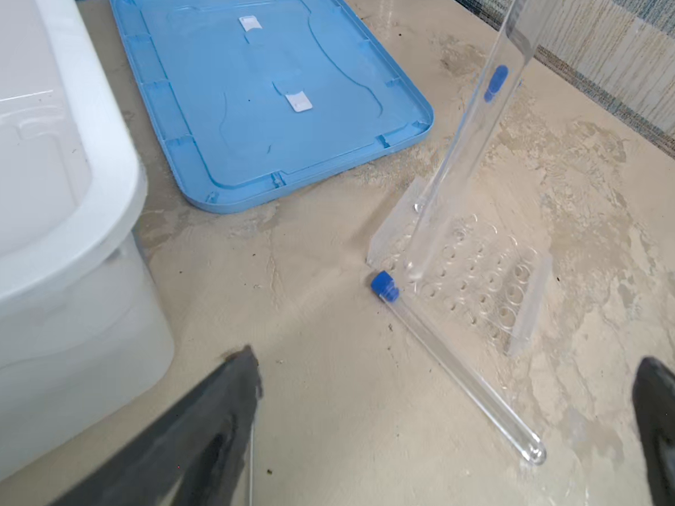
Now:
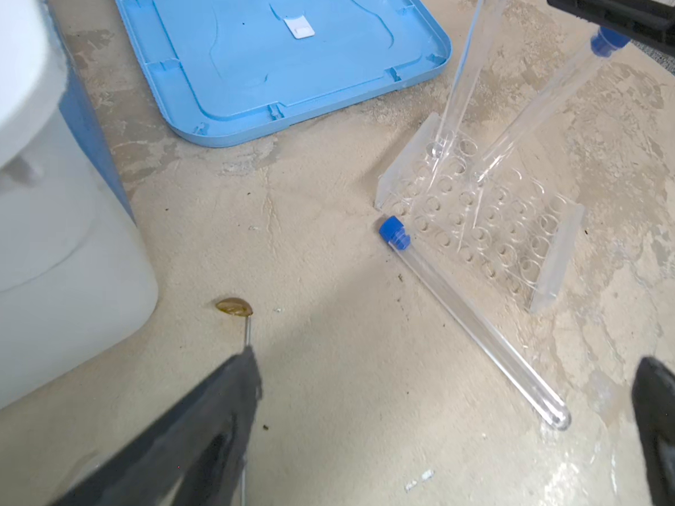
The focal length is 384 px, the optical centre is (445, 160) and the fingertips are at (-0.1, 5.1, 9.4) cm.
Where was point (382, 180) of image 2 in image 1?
[374, 238]
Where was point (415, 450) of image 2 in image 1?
[405, 489]
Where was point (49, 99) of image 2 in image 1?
[139, 201]
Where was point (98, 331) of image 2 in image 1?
[125, 386]
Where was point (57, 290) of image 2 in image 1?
[105, 348]
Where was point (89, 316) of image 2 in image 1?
[121, 371]
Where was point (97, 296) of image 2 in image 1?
[132, 353]
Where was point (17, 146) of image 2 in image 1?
[120, 239]
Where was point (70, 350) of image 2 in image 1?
[100, 403]
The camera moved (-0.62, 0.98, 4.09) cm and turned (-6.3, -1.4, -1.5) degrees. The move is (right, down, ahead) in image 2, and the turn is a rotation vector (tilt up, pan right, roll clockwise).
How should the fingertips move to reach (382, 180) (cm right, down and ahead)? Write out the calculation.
In image 1: (374, 238)
Lens distortion: small, but non-square pixels can throw off triangulation
Depth ≈ 28.0 cm
Right of the camera = (x − centre x) × depth ÷ focal length = (382 − 445) × 28.0 ÷ 384 = -4.6 cm
Down from the camera = (y − centre y) × depth ÷ focal length = (180 − 160) × 28.0 ÷ 384 = 1.5 cm
Offset = (right, down, depth) − fingertips = (-4.6, 1.5, 28.0) − (-0.1, 5.1, 9.4) = (-4.5, -3.6, 18.6) cm
Is that point where the fingertips would close? no
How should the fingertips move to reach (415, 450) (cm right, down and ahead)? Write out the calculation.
In image 1: (405, 489)
Lens distortion: small, but non-square pixels can throw off triangulation
Depth ≈ 20.8 cm
Right of the camera ≈ -1.6 cm
Down from the camera ≈ 14.8 cm
Offset = (right, down, depth) − fingertips = (-1.6, 14.8, 20.8) − (-0.1, 5.1, 9.4) = (-1.5, 9.7, 11.4) cm
Is that point where the fingertips would close? no
